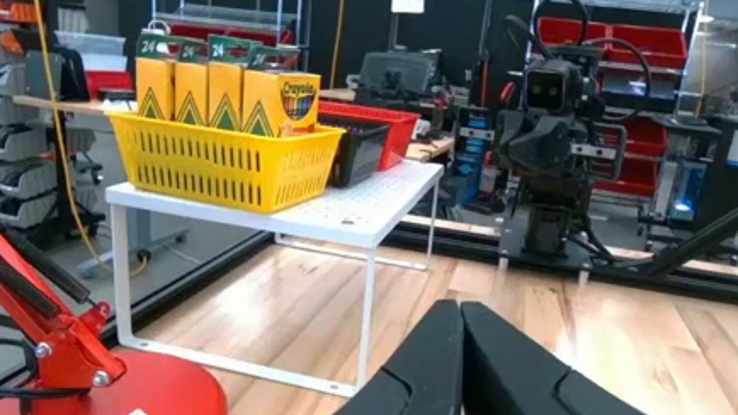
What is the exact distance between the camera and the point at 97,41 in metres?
2.616

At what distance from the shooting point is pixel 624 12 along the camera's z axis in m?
3.723

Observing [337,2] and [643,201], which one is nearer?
[643,201]

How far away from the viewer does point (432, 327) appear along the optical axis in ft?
0.298

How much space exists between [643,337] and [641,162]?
11.346 ft

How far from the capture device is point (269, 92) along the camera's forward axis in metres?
0.401

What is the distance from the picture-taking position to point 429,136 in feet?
7.833

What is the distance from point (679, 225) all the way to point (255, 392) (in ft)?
12.138

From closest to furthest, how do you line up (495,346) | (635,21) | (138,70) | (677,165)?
1. (495,346)
2. (138,70)
3. (677,165)
4. (635,21)

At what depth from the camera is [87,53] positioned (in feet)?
8.444

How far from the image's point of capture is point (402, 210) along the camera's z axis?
470mm

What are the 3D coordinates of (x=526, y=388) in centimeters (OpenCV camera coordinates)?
(2.0, 2.3, 6.7)

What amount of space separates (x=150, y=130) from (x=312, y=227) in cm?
14.0

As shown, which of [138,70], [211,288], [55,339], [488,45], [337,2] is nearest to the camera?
[55,339]

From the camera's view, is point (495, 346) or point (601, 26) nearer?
point (495, 346)

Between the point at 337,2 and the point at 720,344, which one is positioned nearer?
the point at 720,344

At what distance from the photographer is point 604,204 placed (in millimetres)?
3709

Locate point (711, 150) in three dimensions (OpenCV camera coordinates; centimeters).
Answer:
(225.3, -37.6, 346.0)

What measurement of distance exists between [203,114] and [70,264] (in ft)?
8.109

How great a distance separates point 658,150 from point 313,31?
2774 mm

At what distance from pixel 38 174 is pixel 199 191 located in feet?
8.695

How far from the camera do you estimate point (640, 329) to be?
22.83 inches

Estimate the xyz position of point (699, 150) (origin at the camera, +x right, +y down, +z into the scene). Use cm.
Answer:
(217.4, -37.6, 346.7)
